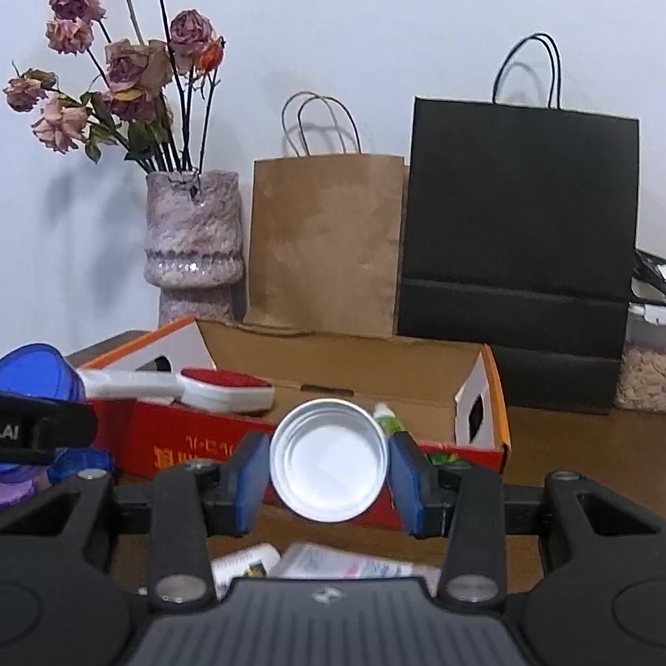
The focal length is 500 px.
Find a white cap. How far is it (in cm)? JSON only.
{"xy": [329, 450], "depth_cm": 15.2}
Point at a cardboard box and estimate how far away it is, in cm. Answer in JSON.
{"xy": [444, 390], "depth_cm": 50.4}
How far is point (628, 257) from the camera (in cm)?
44.5
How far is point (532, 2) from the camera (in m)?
0.50
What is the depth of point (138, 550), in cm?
25.3
